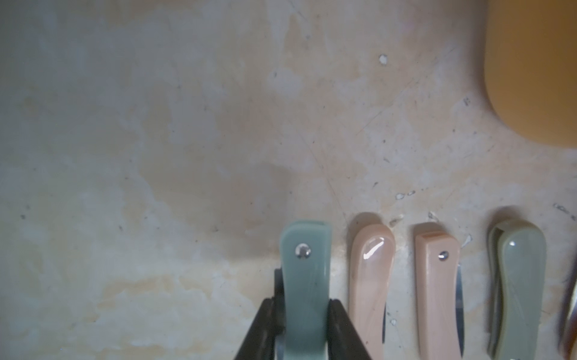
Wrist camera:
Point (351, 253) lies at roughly 114 millimetres from the camera.
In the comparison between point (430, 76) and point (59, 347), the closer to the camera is point (430, 76).
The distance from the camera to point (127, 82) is 100 millimetres.
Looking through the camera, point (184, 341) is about 136 millimetres away.
